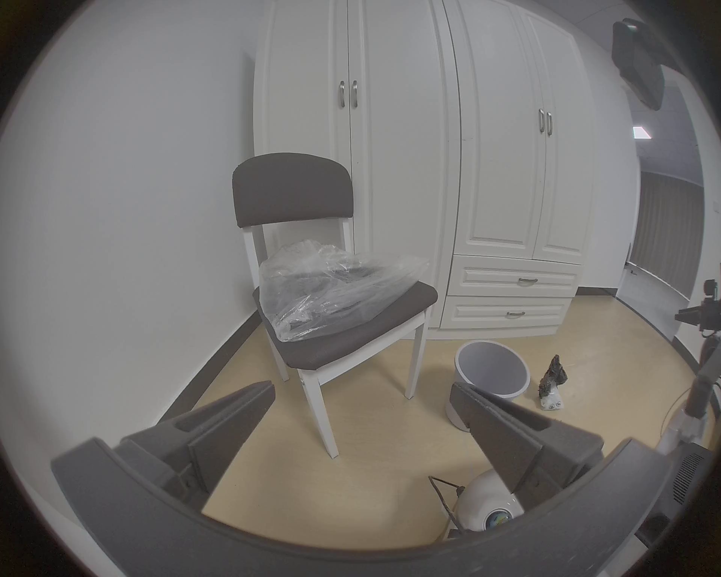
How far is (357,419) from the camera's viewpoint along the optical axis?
1.902 ft

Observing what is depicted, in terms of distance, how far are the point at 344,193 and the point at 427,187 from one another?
0.986 ft

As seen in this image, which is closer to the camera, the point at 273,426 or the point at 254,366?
the point at 273,426

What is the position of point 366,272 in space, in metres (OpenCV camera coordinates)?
(0.016, -0.048, 0.529)

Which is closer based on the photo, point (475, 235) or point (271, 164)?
point (271, 164)

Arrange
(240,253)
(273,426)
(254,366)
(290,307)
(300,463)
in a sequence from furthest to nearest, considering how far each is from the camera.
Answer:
(240,253) → (254,366) → (273,426) → (300,463) → (290,307)

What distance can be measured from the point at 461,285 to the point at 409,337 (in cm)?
36.1

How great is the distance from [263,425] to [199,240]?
757 millimetres

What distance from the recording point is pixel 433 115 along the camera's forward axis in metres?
0.52

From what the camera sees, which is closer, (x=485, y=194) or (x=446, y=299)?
(x=485, y=194)

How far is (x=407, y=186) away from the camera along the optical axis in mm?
645

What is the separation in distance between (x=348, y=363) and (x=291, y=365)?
0.12 meters

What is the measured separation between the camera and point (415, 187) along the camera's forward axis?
0.64 m

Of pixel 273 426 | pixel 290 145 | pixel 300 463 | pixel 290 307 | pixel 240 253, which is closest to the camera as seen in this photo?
pixel 290 307

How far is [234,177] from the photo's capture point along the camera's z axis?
1.356 feet

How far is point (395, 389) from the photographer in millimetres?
685

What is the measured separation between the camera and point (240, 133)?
76.8 cm

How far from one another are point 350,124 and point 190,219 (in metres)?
0.71

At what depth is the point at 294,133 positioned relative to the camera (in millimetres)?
591

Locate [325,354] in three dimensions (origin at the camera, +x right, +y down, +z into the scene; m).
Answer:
(-0.052, 0.096, 0.278)

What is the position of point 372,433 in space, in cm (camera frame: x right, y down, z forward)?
(3.8, 45.7, 53.1)

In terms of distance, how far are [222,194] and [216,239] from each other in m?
0.23

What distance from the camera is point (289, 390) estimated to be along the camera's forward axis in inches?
26.92
